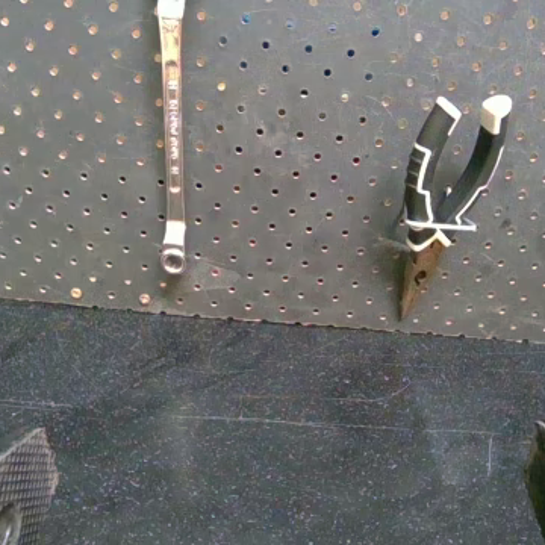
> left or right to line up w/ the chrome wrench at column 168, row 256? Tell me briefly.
From what I can see, left.
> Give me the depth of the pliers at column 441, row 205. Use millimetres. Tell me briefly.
324 millimeters, roughly.
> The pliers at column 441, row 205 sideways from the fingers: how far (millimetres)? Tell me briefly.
About 92 millimeters right, I think.
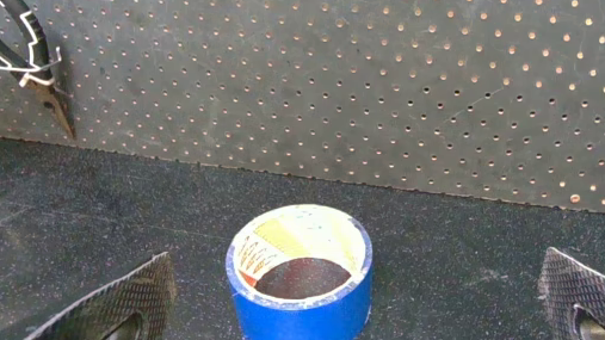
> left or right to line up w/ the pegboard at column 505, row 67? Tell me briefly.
From what I can see, right.
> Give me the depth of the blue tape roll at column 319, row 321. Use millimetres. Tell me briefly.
224 millimeters, roughly.
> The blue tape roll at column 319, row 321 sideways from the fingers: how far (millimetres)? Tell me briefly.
About 24 millimeters left, I think.
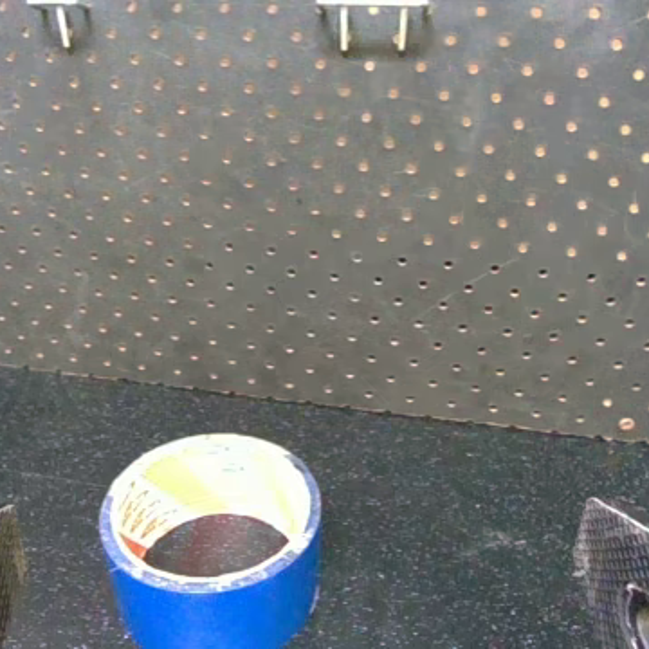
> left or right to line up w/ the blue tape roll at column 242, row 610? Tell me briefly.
From what I can see, left.
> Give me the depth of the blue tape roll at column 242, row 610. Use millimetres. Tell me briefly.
224 millimeters, roughly.
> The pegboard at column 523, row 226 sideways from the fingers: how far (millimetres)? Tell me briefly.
About 115 millimeters right, I think.
